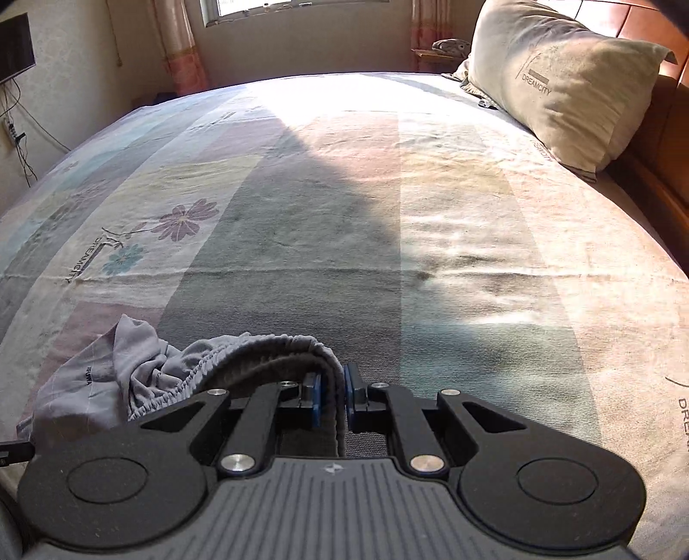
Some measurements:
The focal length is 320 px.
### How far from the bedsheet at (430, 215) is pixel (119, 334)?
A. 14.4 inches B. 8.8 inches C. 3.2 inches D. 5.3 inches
A

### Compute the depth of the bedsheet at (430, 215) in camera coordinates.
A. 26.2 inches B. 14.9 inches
B

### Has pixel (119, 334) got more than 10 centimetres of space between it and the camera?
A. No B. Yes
B

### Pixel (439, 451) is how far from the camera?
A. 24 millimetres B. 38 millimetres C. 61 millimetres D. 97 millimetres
C

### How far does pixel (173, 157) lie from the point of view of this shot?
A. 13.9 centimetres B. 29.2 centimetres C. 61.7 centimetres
C

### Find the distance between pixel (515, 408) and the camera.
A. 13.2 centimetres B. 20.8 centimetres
B

